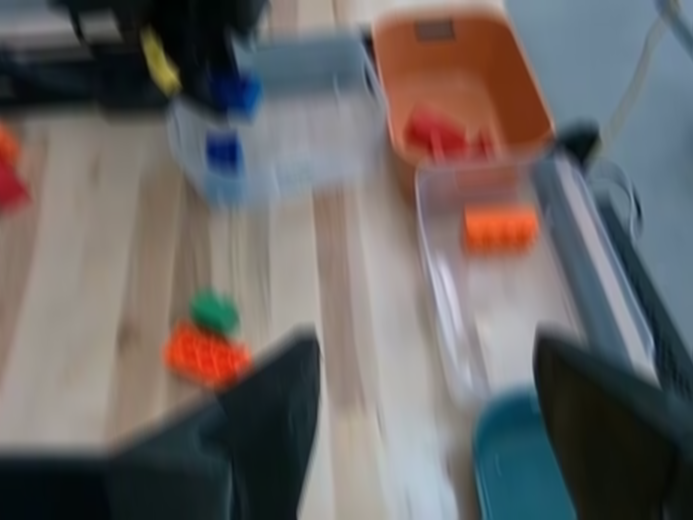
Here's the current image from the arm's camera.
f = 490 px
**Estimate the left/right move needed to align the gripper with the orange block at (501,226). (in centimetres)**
Right 9.9 centimetres.

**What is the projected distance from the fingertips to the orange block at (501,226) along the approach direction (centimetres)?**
About 32.5 centimetres.

